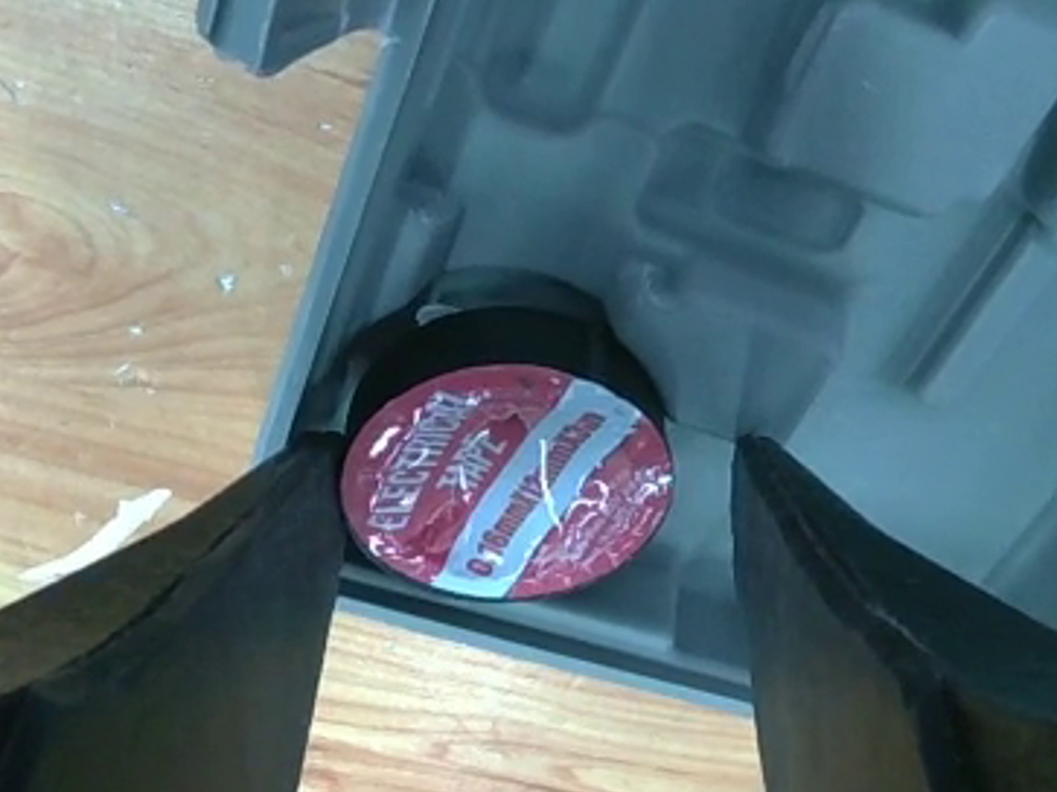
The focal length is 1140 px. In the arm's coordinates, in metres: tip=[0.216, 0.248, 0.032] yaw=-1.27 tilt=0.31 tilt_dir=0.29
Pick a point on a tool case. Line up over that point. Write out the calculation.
Tool case: pixel (985, 33)
Going straight down, the gripper lands at: (536, 467)
Gap right in the image ≈ 0.049 m
Gap up in the image ≈ 0.057 m
Image right, in the arm's axes = (cos(yaw), sin(yaw)) = (cos(-1.27), sin(-1.27)) = (0.296, -0.955)
Image up, in the arm's axes = (-sin(yaw), cos(yaw)) = (0.955, 0.296)
Move = gap right × image right + gap up × image up = 0.049 × (0.296, -0.955) + 0.057 × (0.955, 0.296) = (0.069, -0.030) m
Goal = tip + move = (0.216, 0.248) + (0.069, -0.030) = (0.285, 0.218) m
Length of the move = √(0.069² + (-0.030)²) = 0.075 m
Lined up before moving (within 0.02 m)? 0.075 ≥ 0.02, so no
